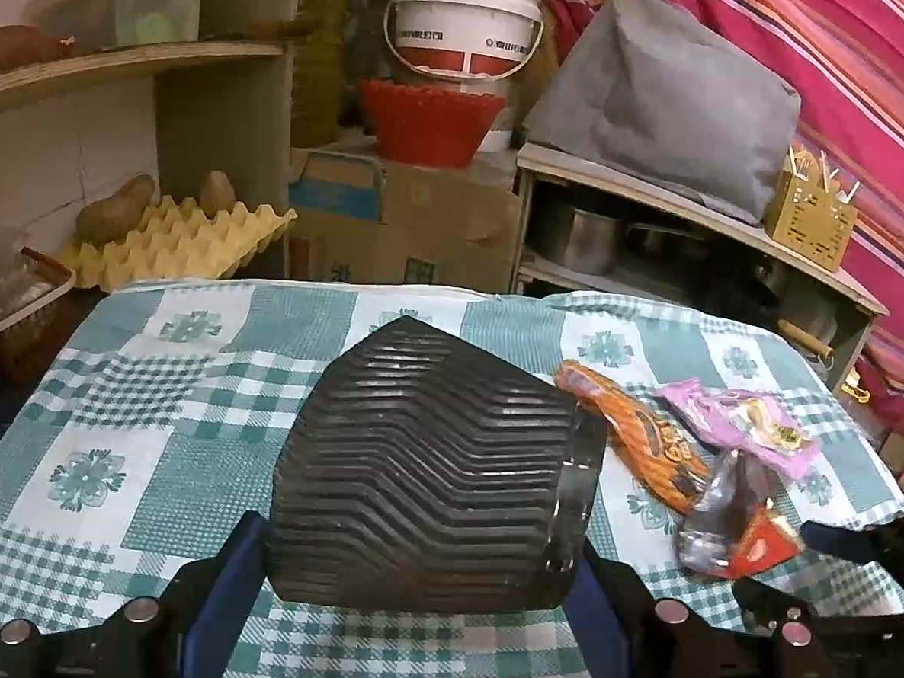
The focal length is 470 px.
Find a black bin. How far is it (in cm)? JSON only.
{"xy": [428, 482], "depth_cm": 10.0}
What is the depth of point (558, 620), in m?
0.18
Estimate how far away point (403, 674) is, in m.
0.16
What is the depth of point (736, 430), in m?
0.26
